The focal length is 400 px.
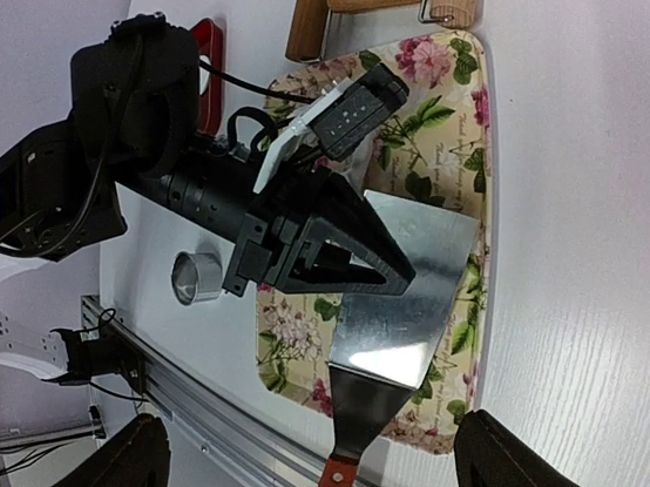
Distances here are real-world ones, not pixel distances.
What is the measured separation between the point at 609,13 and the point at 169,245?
21.07 inches

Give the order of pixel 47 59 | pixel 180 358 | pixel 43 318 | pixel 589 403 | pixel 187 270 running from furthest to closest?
pixel 43 318, pixel 47 59, pixel 180 358, pixel 187 270, pixel 589 403

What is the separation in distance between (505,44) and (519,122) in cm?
5.7

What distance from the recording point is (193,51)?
0.591ft

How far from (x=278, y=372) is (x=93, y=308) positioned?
0.549 meters

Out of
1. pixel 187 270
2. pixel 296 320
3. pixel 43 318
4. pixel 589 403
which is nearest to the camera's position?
pixel 589 403

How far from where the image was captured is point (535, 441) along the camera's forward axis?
0.220 m

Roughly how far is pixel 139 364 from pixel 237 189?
471 mm

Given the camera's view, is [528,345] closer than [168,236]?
Yes

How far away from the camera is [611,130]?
7.48 inches

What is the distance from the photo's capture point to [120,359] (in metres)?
0.597

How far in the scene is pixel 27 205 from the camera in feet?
0.632

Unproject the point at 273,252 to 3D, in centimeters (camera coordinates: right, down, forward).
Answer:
(-2.8, 0.5, 22.3)

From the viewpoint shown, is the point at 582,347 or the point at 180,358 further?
the point at 180,358

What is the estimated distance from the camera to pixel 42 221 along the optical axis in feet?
0.663

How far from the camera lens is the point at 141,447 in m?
0.075

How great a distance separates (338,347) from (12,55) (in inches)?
30.48

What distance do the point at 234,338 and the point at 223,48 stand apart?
0.339 meters

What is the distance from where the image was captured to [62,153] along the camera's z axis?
0.202 metres

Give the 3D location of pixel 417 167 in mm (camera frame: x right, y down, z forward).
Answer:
(65, -53, 275)

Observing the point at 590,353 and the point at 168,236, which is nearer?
the point at 590,353

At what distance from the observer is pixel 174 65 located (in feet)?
0.573

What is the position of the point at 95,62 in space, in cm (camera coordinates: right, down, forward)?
(-11.5, -9.0, 16.6)
